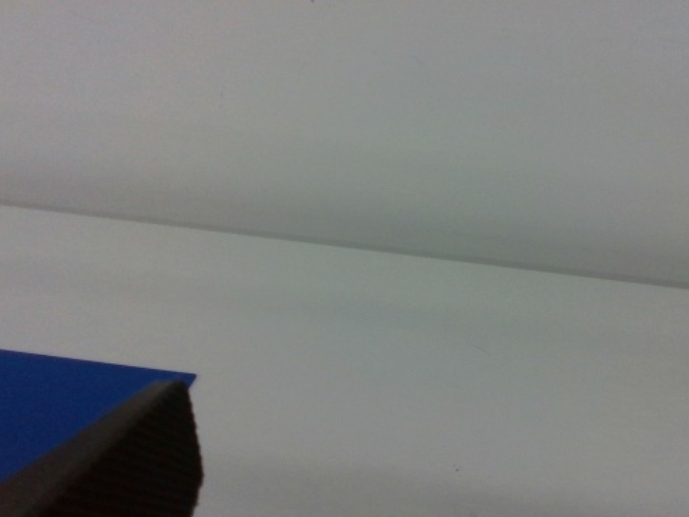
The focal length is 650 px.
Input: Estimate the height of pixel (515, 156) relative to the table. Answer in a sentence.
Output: Its height is 9.3 cm.
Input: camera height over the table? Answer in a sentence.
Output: The camera is at 27.0 cm.
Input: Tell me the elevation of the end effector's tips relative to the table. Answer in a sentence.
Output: The tips are 19.0 cm up.
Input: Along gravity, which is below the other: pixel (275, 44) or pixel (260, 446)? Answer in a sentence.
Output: Pixel (260, 446) is lower.
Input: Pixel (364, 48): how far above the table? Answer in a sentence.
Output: It's 17.7 cm up.
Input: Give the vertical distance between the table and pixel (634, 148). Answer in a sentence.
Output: Its height is 11.4 cm.
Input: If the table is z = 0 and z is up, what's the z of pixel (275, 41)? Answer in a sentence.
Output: Its height is 17.3 cm.
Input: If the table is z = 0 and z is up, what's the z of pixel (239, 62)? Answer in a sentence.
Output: It's 14.9 cm up.
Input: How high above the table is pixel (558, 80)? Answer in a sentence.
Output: Its height is 16.9 cm.
